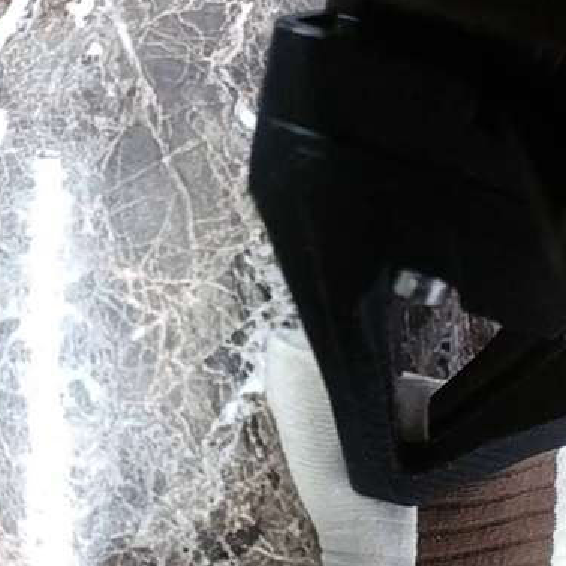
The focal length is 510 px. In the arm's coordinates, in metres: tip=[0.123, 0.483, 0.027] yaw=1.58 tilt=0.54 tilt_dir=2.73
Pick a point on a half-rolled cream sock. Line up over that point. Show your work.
Half-rolled cream sock: pixel (366, 535)
Spot straight below the gripper: (294, 442)
Error right in the picture ≈ 0.013 m
Error up in the picture ≈ -0.019 m
Picture right, in the arm's axes = (cos(yaw), sin(yaw)) = (cos(1.58), sin(1.58)) = (-0.009, 1.000)
Picture up, in the arm's axes = (-sin(yaw), cos(yaw)) = (-1.000, -0.009)
Move = error right × picture right + error up × picture up = 0.013 × (-0.009, 1.000) + (-0.019) × (-1.000, -0.009) = (0.019, 0.013) m
Target = tip + move = (0.123, 0.483) + (0.019, 0.013) = (0.142, 0.496) m
Distance to move = √(0.019² + 0.013²) = 0.023 m
Lined up already (within 0.02 m)? 0.023 ≥ 0.02, so no
